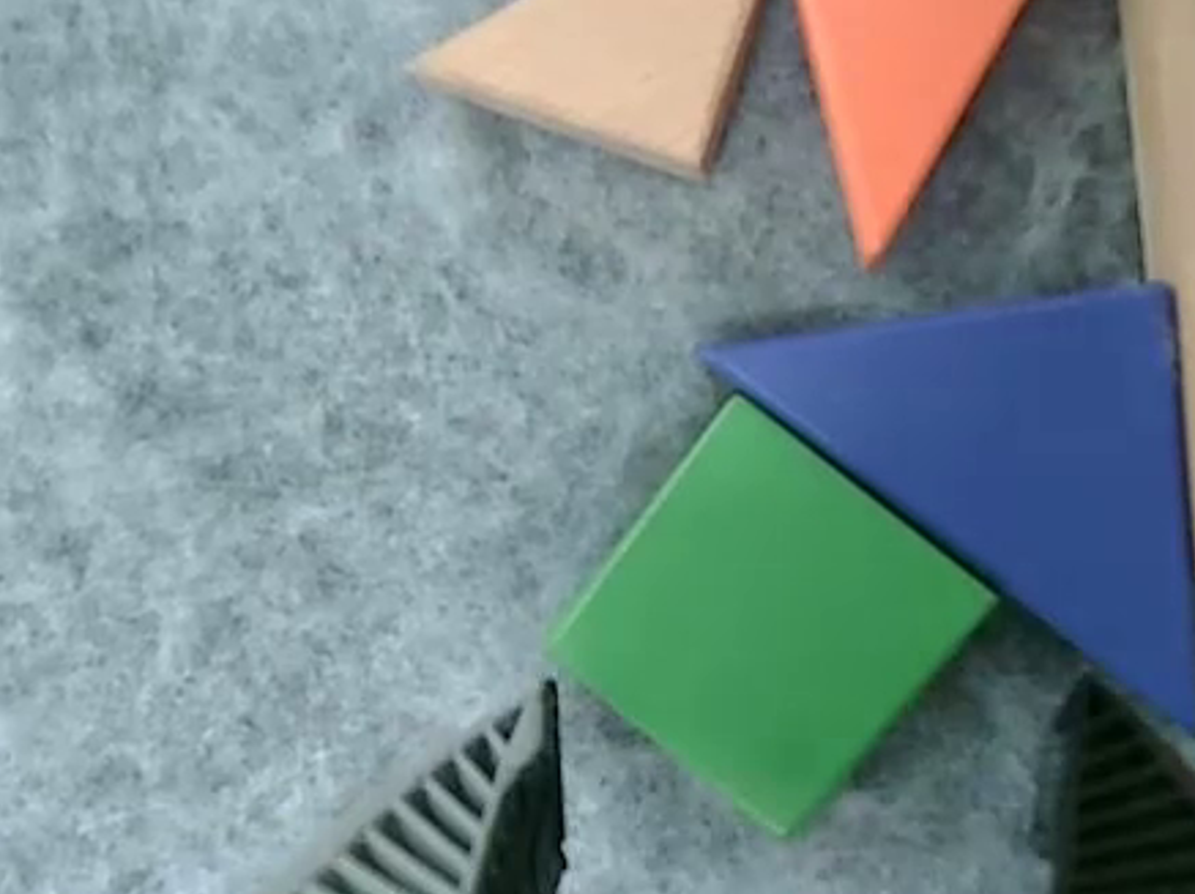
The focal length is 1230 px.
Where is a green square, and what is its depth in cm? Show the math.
Pixel: (772, 616)
Edges: (667, 749), (867, 495)
Size in pixels = √((867 − 667)² + (749 − 495)²) = 323 px
Real size ≈ 3.5 cm
Depth = focal length × real size / size in pixels = 1230 × 3.5 / 323 = 13.3 cm
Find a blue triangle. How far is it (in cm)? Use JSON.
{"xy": [1013, 427], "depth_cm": 12.9}
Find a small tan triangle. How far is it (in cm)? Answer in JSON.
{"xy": [619, 56], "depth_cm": 13.1}
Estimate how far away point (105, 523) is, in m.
0.15
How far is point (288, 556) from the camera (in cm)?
14.8
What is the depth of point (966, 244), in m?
0.14
